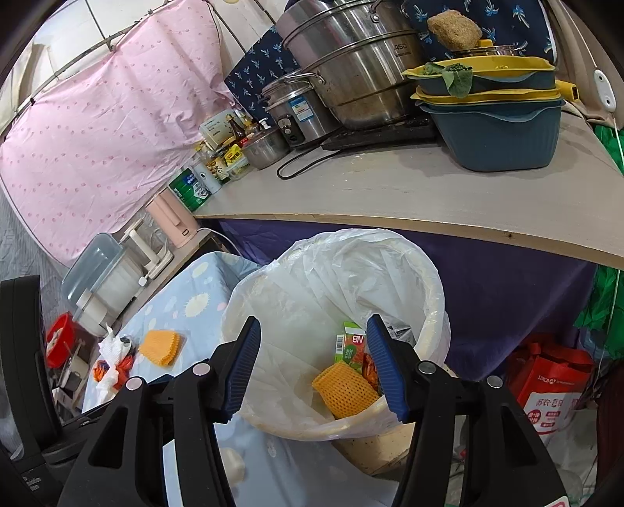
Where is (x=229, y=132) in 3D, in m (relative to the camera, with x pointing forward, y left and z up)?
(1.109, 0.450, 0.694)

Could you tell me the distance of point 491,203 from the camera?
0.20 m

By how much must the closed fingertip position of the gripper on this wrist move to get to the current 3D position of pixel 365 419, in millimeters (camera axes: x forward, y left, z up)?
(11, -35, -73)

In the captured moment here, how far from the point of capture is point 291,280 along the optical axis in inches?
13.47

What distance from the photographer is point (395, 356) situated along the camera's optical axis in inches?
3.29

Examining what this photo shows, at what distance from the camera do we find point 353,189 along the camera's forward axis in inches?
14.44

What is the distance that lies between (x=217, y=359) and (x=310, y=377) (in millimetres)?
321

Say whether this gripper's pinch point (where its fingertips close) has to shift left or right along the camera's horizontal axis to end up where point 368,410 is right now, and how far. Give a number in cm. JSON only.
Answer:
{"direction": "right", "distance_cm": 3.7}

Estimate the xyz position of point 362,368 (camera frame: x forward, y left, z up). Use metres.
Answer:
(0.374, -0.082, -0.178)

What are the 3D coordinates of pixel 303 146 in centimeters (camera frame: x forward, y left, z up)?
(70.5, 3.3, 36.8)

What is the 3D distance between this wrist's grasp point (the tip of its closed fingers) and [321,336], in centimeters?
28.5

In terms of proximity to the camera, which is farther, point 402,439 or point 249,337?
point 402,439

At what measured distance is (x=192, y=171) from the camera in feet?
3.13

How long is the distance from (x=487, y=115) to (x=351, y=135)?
32.6 centimetres

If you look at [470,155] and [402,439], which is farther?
[402,439]

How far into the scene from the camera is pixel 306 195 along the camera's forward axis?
0.43 metres

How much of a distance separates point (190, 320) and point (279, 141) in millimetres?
672

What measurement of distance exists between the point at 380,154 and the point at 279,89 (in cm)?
42.2

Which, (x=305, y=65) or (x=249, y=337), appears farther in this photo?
(x=305, y=65)

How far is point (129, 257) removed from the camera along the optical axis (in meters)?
0.77

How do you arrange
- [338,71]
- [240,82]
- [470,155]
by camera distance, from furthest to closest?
1. [240,82]
2. [338,71]
3. [470,155]

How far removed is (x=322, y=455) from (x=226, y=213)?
0.62m

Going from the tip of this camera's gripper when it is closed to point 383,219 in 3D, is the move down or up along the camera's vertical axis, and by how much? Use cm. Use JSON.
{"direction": "up", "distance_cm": 8.8}

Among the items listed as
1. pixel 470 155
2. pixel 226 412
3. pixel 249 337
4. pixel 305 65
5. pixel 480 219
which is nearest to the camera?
pixel 226 412

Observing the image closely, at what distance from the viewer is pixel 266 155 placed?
79.9cm

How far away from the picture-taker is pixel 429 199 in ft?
0.85

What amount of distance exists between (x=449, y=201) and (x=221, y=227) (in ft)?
3.19
